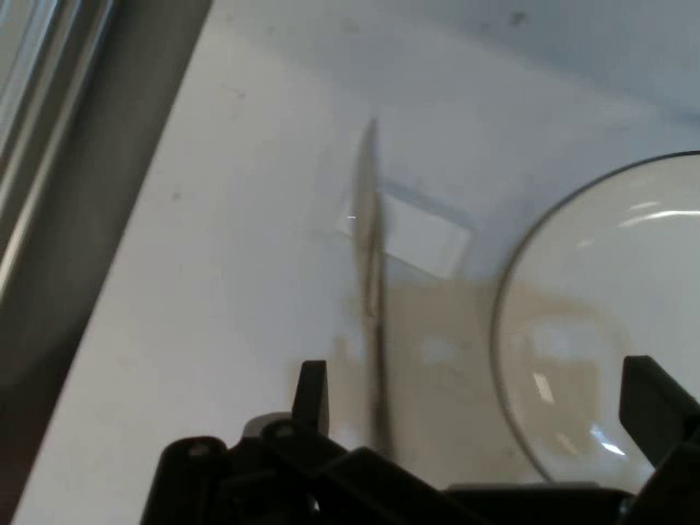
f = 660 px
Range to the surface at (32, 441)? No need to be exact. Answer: 53 cm
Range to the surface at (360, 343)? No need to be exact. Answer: 38 cm
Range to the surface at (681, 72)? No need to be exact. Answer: 34 cm
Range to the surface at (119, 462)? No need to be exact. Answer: 43 cm
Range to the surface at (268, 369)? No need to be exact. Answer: 40 cm
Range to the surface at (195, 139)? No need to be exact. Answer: 42 cm
